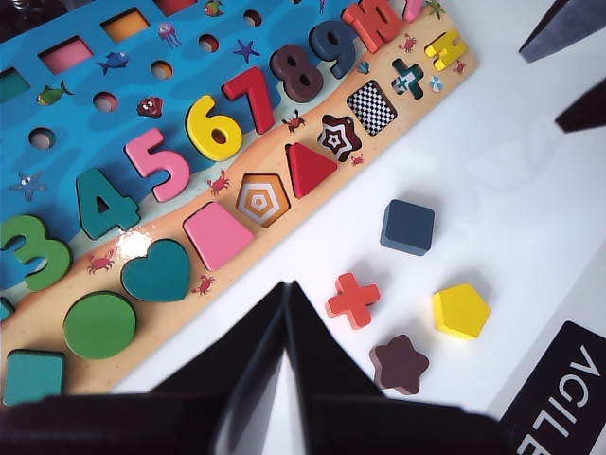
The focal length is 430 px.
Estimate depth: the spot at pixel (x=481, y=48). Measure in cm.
About 40.0cm from the camera.
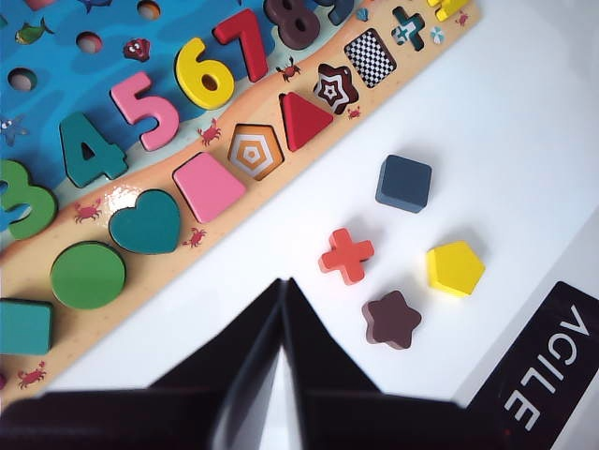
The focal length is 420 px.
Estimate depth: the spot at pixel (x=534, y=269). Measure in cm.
About 33.2cm from the camera.
